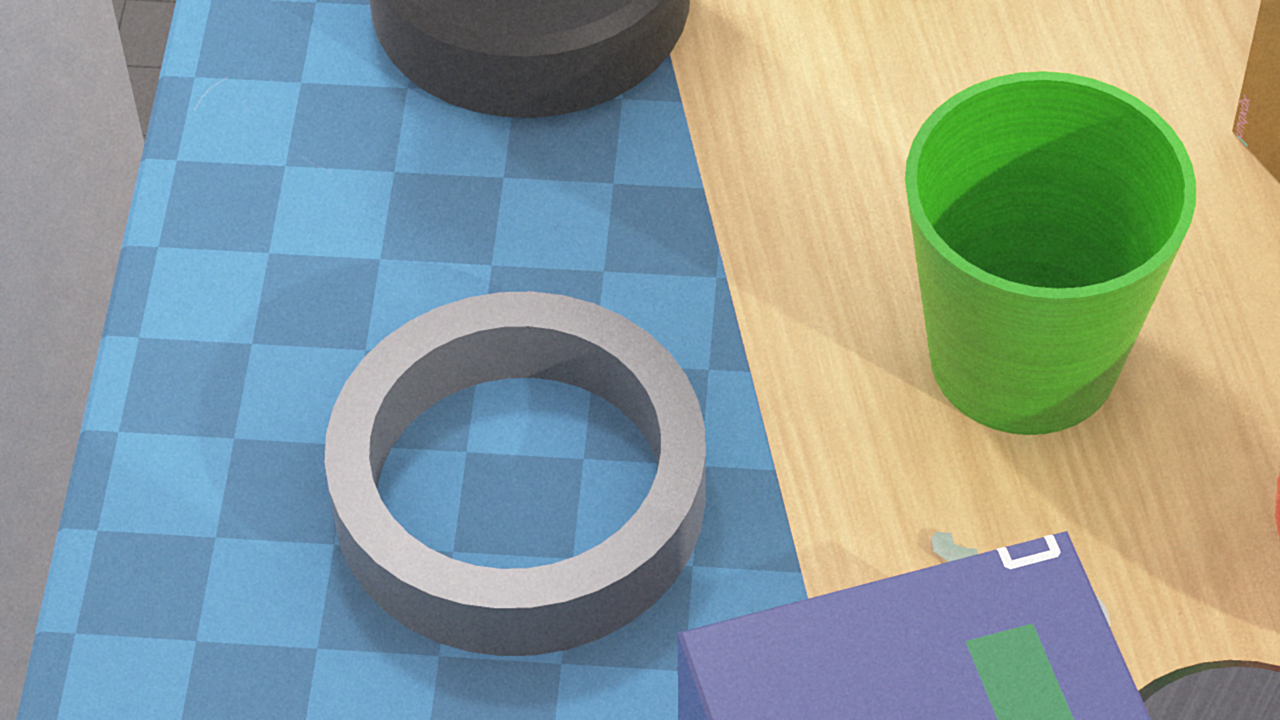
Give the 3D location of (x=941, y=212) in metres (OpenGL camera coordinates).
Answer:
(0.080, 0.039, -0.815)

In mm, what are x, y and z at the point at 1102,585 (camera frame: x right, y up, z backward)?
(120, -59, -800)

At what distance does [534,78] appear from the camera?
34.46 inches

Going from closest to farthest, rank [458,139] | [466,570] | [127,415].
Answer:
[466,570]
[127,415]
[458,139]

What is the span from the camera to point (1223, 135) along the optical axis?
887 millimetres

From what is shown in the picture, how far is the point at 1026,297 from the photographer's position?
0.761 m

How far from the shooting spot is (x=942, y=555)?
80.3 centimetres

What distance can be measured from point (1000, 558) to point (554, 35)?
0.339 meters

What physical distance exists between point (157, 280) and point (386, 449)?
90 millimetres

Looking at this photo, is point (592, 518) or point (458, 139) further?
point (458, 139)

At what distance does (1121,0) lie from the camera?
91.8 centimetres

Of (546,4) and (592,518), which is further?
(546,4)

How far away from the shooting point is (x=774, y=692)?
0.550 metres

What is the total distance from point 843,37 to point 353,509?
225mm

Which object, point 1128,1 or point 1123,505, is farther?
point 1128,1

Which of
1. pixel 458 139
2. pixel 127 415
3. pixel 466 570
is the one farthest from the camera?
pixel 458 139

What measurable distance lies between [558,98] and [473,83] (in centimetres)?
2.5

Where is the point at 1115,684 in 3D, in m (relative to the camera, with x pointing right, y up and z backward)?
(0.085, -0.058, -0.550)

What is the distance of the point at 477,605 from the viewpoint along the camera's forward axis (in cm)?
77.2

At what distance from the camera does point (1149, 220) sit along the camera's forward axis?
0.805 meters

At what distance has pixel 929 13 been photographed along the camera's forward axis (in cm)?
91.6

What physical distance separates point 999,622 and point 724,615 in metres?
0.244

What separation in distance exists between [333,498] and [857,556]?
137 millimetres
